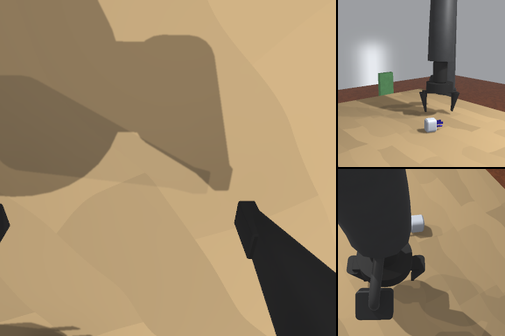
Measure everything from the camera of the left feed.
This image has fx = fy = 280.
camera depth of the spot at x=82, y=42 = 8 cm.
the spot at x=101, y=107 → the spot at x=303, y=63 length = 6 cm.
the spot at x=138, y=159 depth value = 10 cm.
